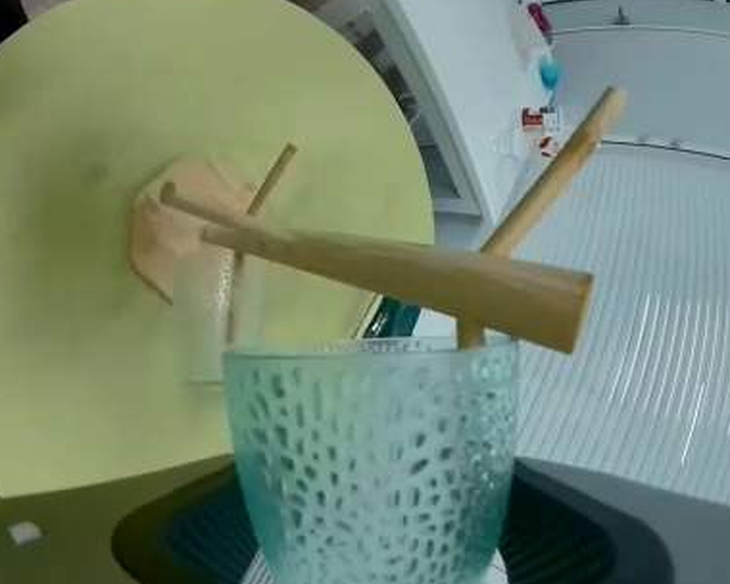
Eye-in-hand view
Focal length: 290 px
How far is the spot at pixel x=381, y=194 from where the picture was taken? Its depth is about 46.3 centimeters.
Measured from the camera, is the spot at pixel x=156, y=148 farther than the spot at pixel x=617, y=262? no
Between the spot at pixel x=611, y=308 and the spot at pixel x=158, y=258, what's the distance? About 74.4 centimeters.
